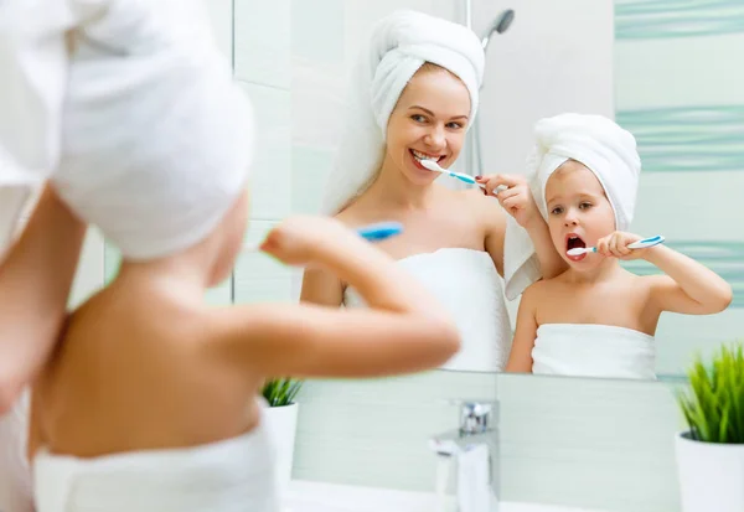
(1) hmm, the toothbrush in foreground @ (362, 232) or the white flower pot @ (283, 440), which one is actually larger
Reply in plain English.
Solution: my pick is the toothbrush in foreground
(2) Which of the white flower pot @ (283, 440) and the toothbrush in foreground @ (362, 232) is the camera farther from? Reply in plain English.
Solution: The white flower pot lies farther out.
